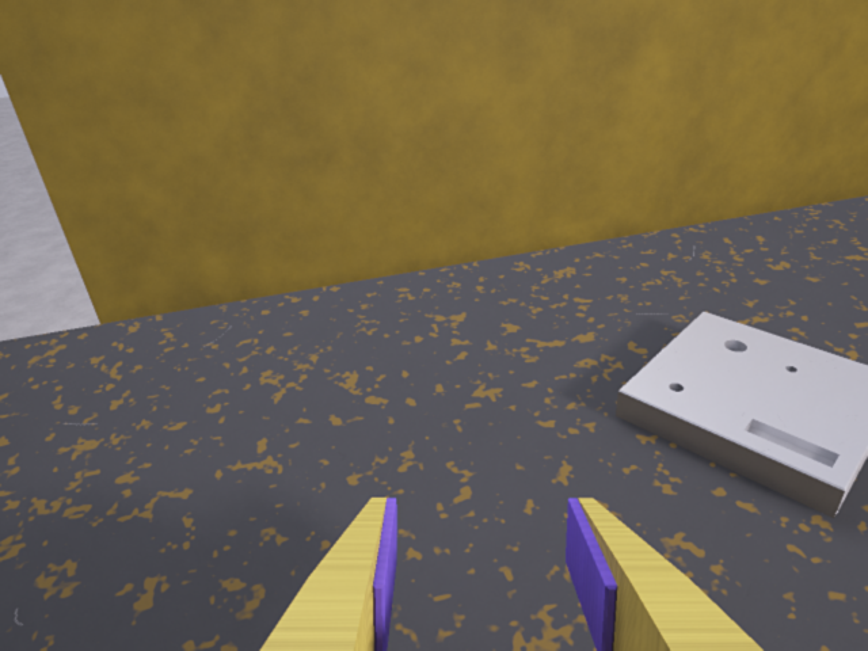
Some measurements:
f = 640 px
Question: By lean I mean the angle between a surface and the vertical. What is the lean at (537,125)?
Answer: about 0 degrees

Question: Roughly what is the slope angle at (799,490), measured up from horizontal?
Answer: about 90 degrees

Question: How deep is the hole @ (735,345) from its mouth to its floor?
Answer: about 4 mm

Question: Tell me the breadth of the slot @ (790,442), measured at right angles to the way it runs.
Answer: about 7 mm

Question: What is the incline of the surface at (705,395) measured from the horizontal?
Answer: about 0 degrees

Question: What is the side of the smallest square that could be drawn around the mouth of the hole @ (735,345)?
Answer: about 8 mm

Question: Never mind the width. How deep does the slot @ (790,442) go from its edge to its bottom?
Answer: about 3 mm

